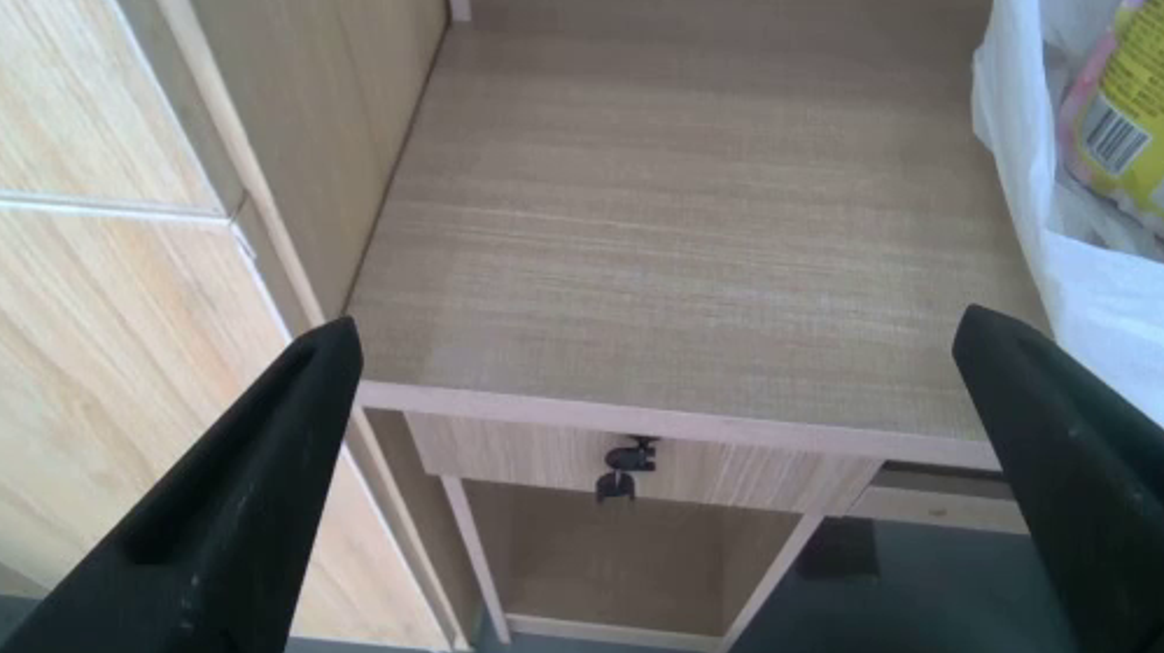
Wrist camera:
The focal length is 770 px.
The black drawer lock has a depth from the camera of 44.1 cm.
